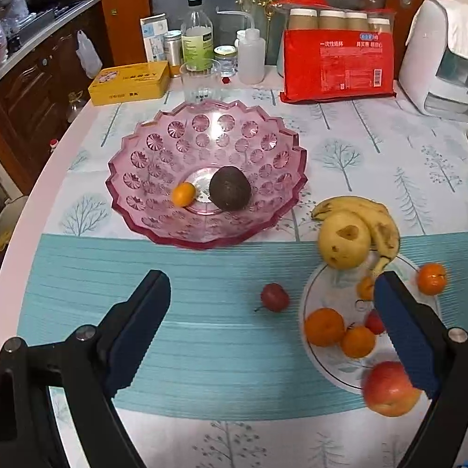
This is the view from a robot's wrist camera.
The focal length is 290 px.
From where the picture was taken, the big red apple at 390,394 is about 219 mm away.
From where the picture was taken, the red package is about 534 mm away.
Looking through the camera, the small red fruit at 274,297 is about 307 mm away.
